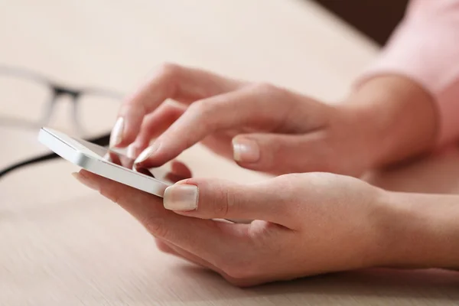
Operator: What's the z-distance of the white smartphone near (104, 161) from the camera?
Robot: 408 mm.
